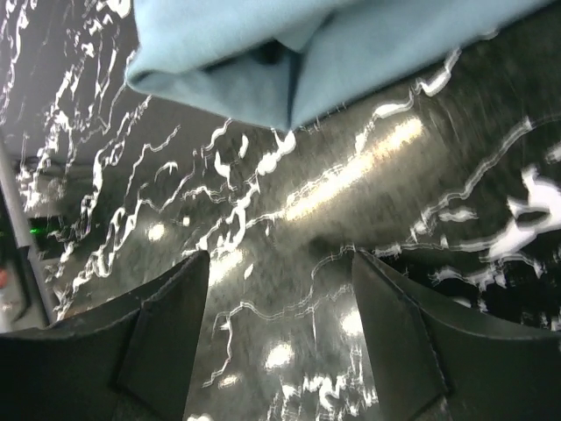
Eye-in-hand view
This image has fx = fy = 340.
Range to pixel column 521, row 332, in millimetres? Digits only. 64
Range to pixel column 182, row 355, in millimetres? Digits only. 111
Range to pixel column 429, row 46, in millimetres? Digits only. 120
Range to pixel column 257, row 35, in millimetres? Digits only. 106
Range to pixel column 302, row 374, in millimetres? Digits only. 177
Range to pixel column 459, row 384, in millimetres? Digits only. 61
